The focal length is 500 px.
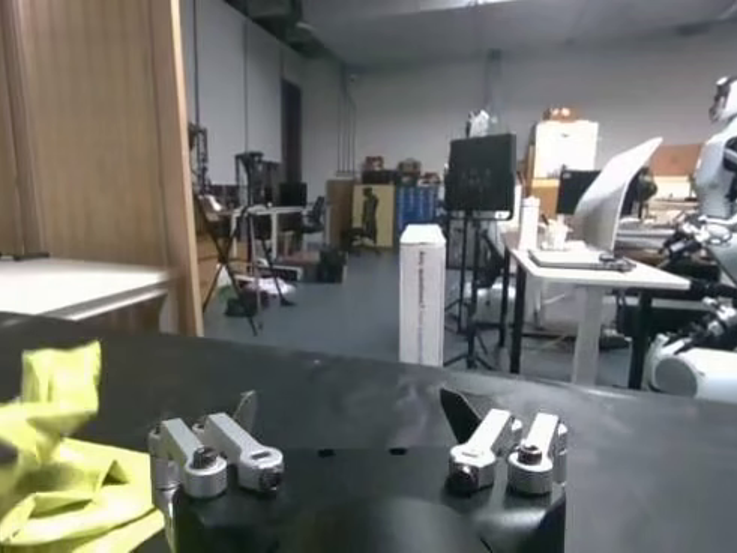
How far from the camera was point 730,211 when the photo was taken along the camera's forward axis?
243.3cm

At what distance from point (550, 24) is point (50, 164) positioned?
6979 mm

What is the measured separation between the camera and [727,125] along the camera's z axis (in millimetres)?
2441

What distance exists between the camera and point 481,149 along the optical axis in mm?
2187

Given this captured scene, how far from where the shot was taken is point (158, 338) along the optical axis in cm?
71.3

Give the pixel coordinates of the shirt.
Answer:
(47, 450)

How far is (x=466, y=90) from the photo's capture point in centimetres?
782.1

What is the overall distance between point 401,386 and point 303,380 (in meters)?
0.115

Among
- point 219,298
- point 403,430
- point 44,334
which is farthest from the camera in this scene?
point 219,298

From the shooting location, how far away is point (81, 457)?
346mm

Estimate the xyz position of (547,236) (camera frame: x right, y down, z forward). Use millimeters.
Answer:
(621, -139, 1792)

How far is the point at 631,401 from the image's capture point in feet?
1.830

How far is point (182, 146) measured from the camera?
1.201 meters

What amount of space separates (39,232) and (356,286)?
3.678 m

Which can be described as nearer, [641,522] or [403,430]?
[641,522]

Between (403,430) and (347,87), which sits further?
(347,87)

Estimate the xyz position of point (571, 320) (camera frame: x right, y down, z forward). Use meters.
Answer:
(1.465, 0.324, 3.721)

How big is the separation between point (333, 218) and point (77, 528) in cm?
774.9
